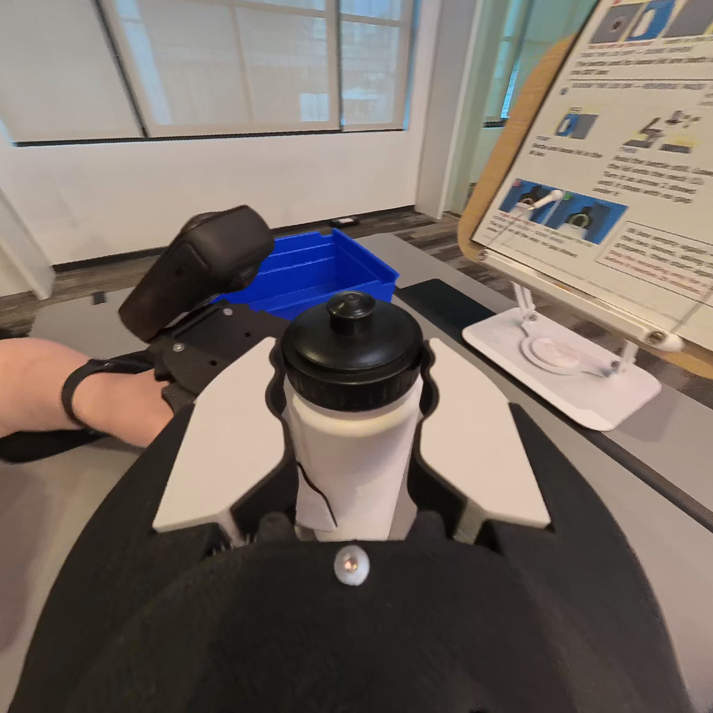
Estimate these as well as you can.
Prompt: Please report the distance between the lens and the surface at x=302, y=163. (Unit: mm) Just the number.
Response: 2635

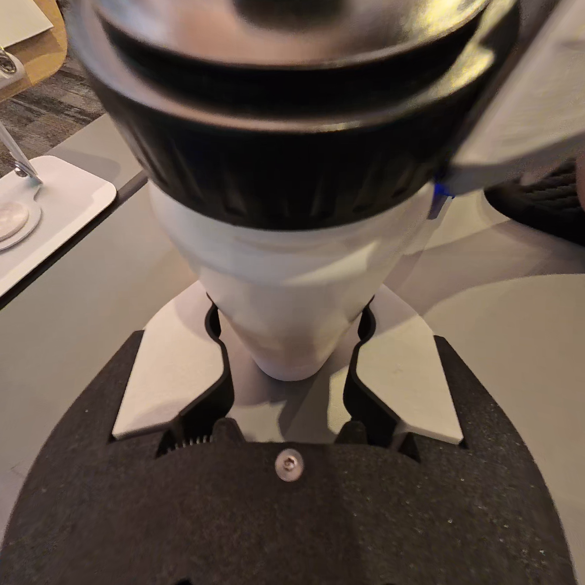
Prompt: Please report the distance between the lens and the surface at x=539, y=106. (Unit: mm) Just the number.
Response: 38

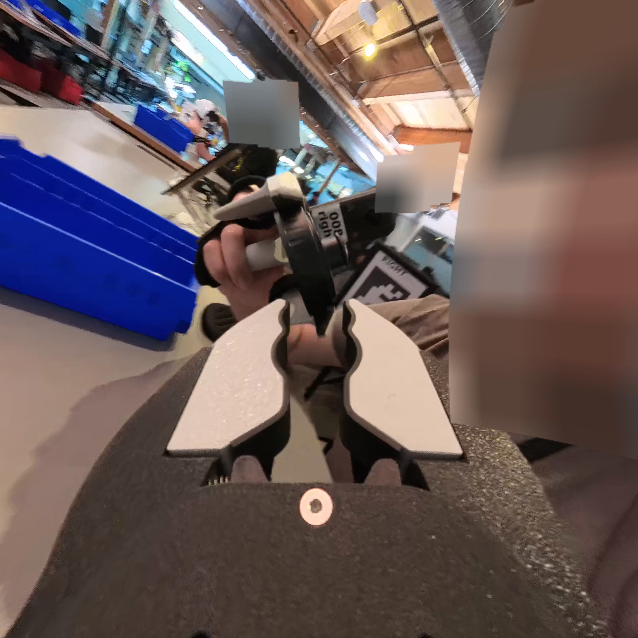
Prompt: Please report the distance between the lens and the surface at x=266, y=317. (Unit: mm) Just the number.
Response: 111

